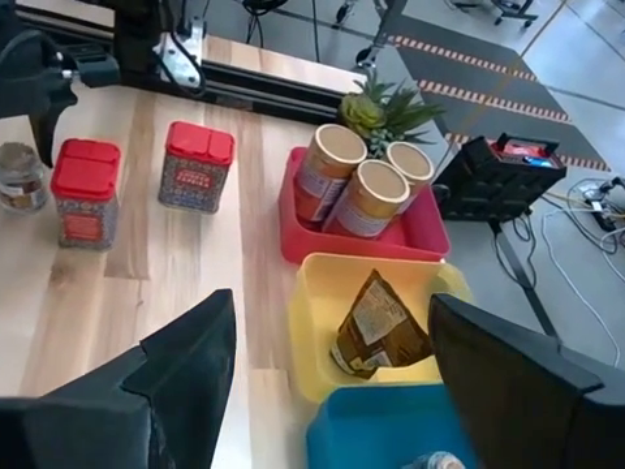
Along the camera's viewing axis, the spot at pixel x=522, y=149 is 229.4 centimeters out.
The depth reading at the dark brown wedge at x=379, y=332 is 37.7 centimeters.
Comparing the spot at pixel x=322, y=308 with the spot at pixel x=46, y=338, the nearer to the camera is the spot at pixel x=46, y=338.
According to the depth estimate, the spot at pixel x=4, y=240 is 37.6 centimeters from the camera.
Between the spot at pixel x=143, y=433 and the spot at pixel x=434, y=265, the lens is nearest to the spot at pixel x=143, y=433.
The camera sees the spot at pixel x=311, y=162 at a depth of 46.1 centimeters.
